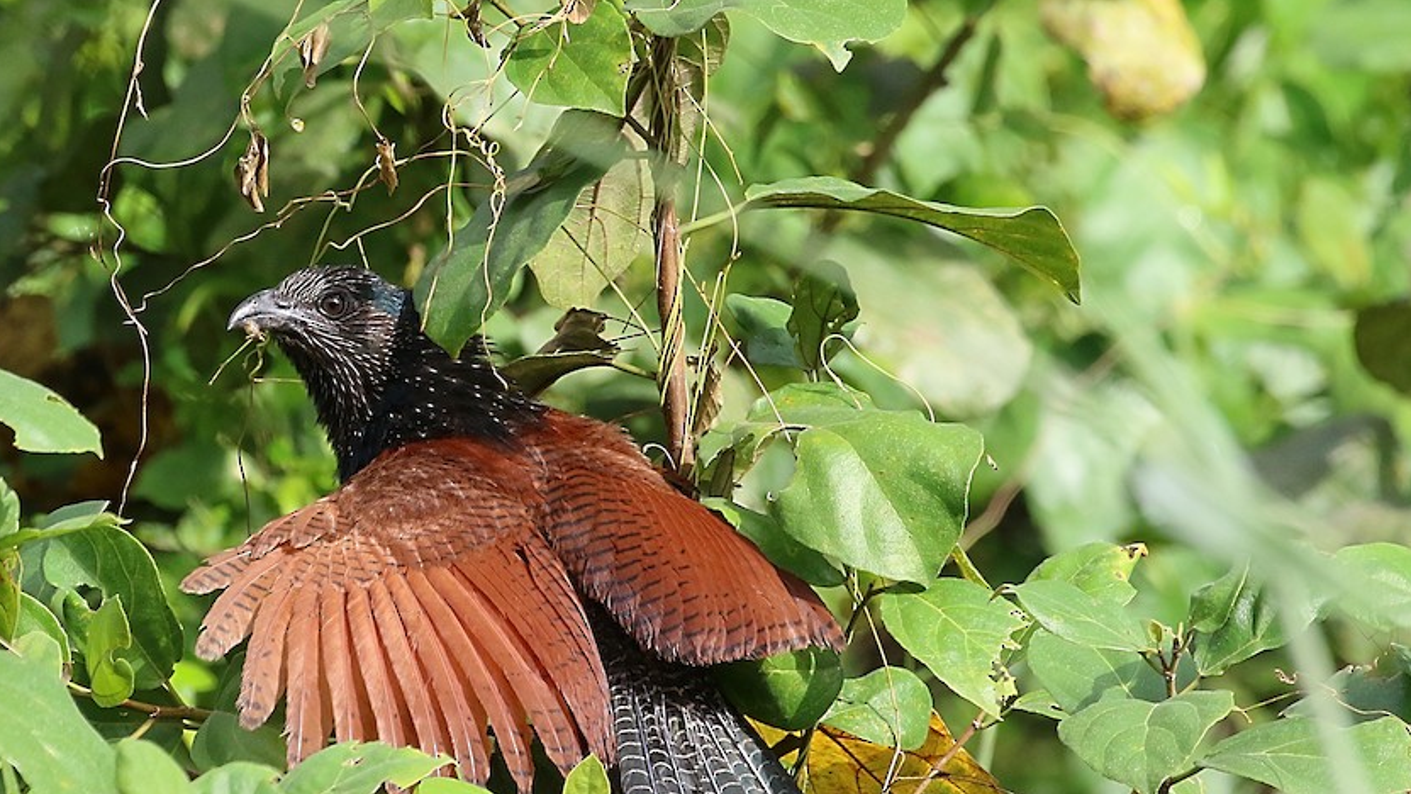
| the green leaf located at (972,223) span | 9 cm |
